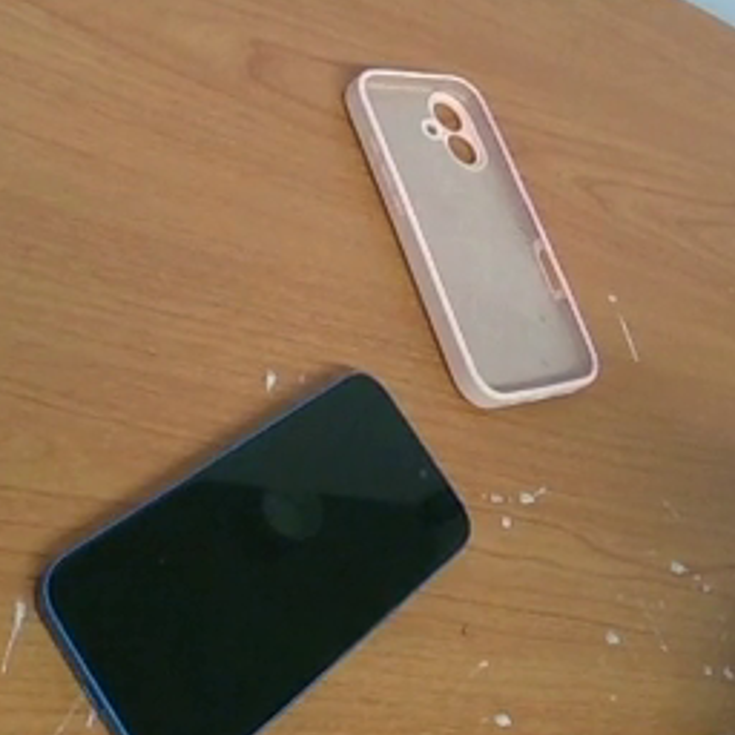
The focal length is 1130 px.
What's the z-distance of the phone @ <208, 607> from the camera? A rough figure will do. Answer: Depth: 32 cm.
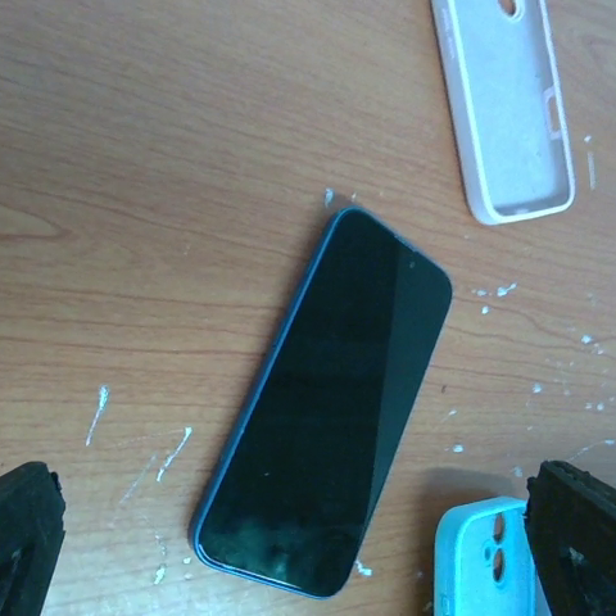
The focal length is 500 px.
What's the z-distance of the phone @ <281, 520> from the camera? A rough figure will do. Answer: Depth: 19 cm.
